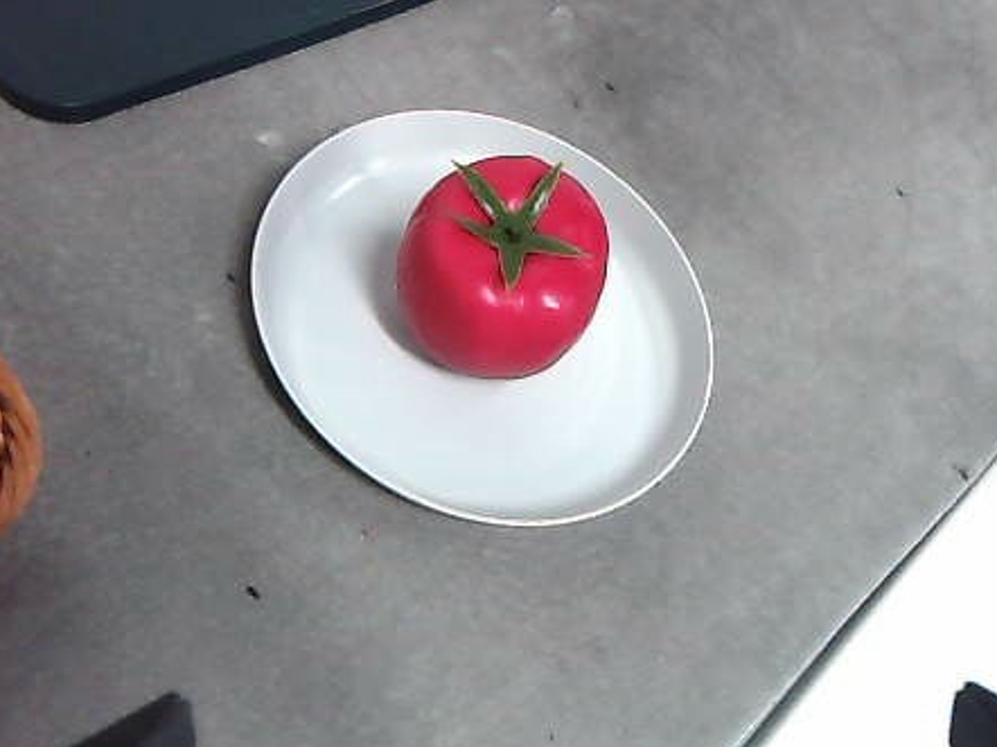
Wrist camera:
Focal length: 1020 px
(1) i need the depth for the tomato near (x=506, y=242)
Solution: 0.360 meters.
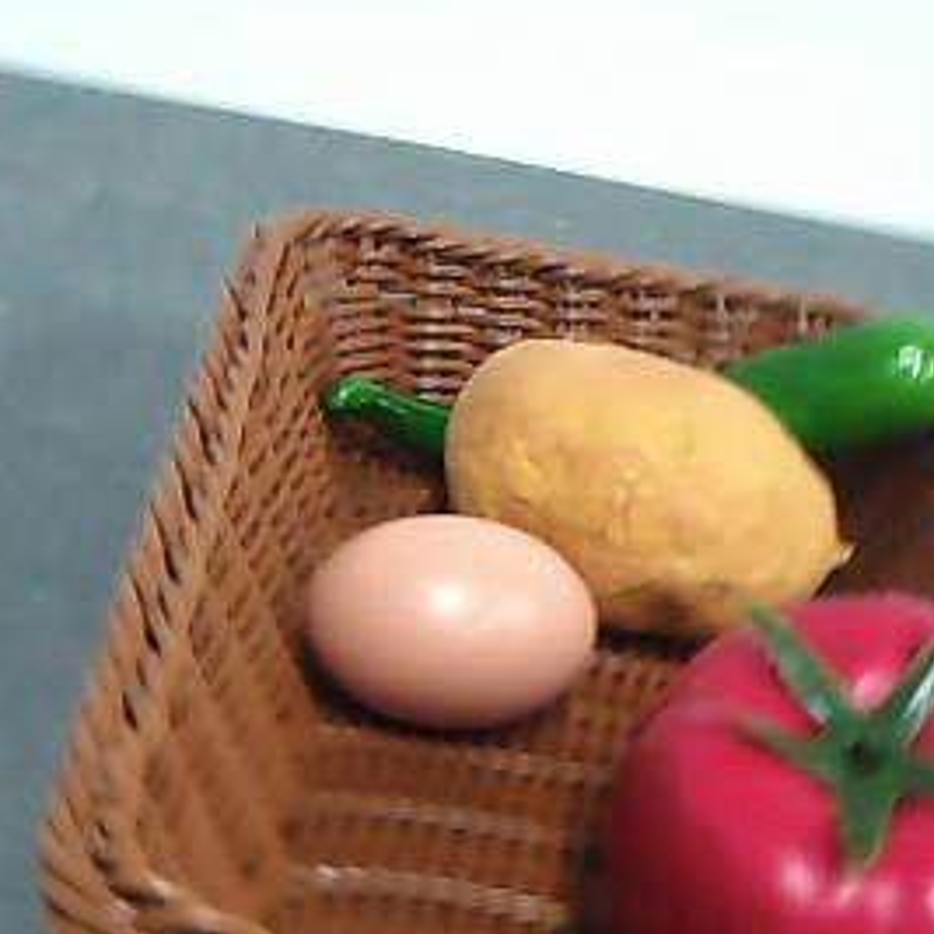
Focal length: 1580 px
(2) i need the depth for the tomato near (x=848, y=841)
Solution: 0.232 meters.
